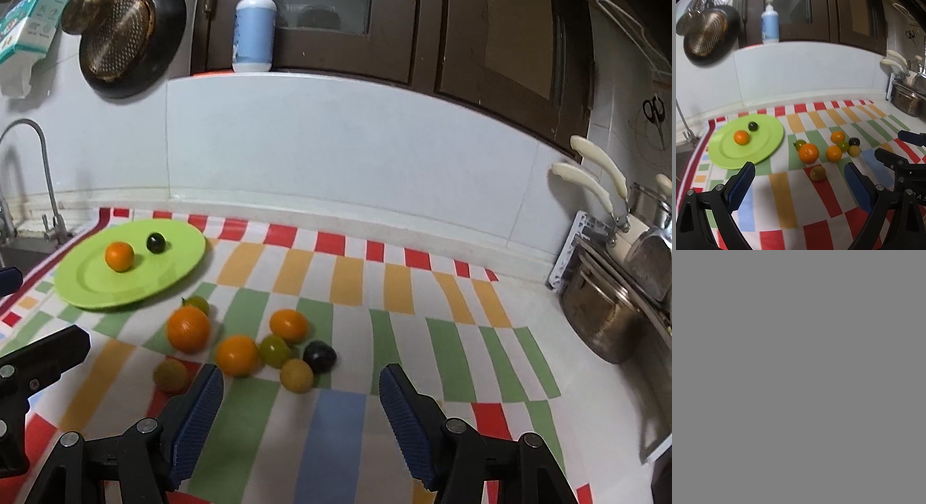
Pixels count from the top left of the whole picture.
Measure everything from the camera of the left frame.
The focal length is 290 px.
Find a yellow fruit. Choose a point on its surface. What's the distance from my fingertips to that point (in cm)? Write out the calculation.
Where the fingertips would meet: at (303, 369), depth: about 12.9 cm
Yellow fruit: at (296, 376), depth: about 21.1 cm
Ahead = object depth - fingertip depth = 21.1 - 12.9 = 8.2 cm
Right of the fingertips: about -0.5 cm
Down from the fingertips: about 2.8 cm
Straight-line distance = sqrt(ahead^2 + right^2 + down^2) = sqrt(8.2^2 + (-0.5)^2 + 2.8^2) = 8.7 cm
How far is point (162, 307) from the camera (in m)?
0.283
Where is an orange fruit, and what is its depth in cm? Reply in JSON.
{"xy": [119, 256], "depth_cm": 30.5}
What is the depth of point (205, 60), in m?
0.352
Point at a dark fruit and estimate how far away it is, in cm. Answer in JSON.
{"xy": [155, 242], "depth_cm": 35.0}
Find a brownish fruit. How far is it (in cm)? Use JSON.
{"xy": [171, 376], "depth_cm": 19.6}
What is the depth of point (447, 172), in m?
0.362
